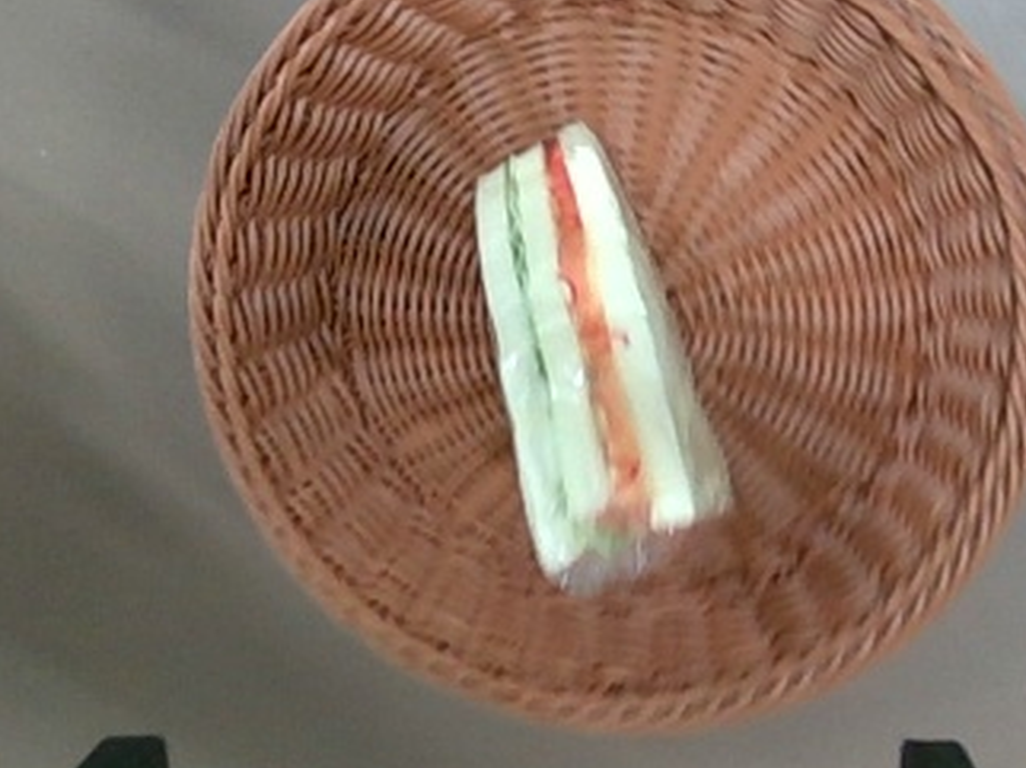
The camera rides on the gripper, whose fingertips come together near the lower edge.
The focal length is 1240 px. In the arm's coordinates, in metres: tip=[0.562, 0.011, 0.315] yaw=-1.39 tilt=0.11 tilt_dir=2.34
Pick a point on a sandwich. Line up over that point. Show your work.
Sandwich: at (600, 361)
Spot straight below the gripper: (656, 374)
Gap right in the picture ≈ -0.018 m
Gap up in the picture ≈ 0.003 m
Picture right, in the arm's axes = (cos(yaw), sin(yaw)) = (cos(-1.39), sin(-1.39)) = (0.180, -0.984)
Picture up, in the arm's axes = (-sin(yaw), cos(yaw)) = (0.984, 0.180)
Move = gap right · picture right + gap up · picture up = -0.018 · (0.180, -0.984) + 0.003 · (0.984, 0.180) = (0.000, 0.018) m
New position = tip + move = (0.562, 0.011) + (0.000, 0.018) = (0.562, 0.029) m
Length of the move = √(0.000² + 0.018²) = 0.018 m
Lined up before the move (within 0.02 m)? 0.018 < 0.02, so yes
